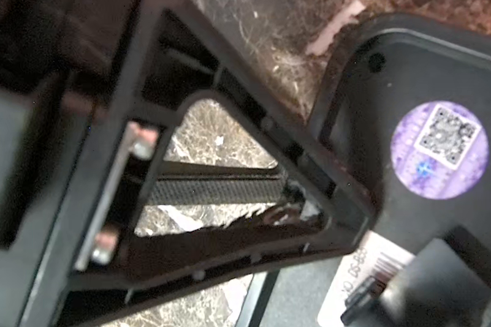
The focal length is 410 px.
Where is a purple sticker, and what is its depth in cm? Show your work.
Location: (439, 149)
Opposite edges: (439, 101), (439, 199)
Apparent span = 199 - 101 = 98 px
Actual span ~ 2.3 cm
Depth = focal length * actual span / apparent span = 410 * 2.3 / 98 = 9.6 cm
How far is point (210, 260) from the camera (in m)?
0.09
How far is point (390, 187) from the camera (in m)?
0.11
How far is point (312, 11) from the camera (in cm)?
15.7
